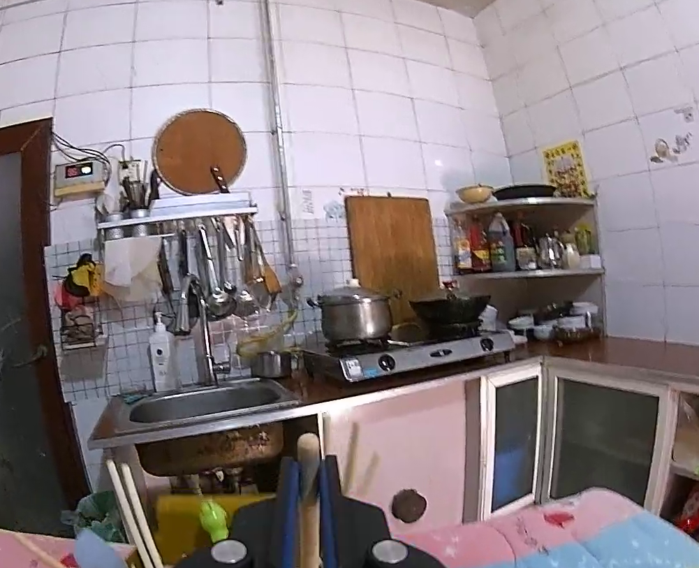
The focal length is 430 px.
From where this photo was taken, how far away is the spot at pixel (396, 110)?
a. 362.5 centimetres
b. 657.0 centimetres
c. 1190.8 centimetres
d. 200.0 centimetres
d
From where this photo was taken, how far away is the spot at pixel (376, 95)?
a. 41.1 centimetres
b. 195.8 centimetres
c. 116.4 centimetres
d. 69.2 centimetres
b
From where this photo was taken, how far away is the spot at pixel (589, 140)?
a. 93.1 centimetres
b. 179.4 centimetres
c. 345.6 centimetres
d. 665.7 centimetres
b
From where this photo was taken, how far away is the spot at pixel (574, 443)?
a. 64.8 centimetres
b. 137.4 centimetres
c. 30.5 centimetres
b
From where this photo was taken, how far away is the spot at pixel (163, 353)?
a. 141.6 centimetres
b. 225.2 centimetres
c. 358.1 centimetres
a
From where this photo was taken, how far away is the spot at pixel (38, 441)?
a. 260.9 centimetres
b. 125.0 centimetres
b
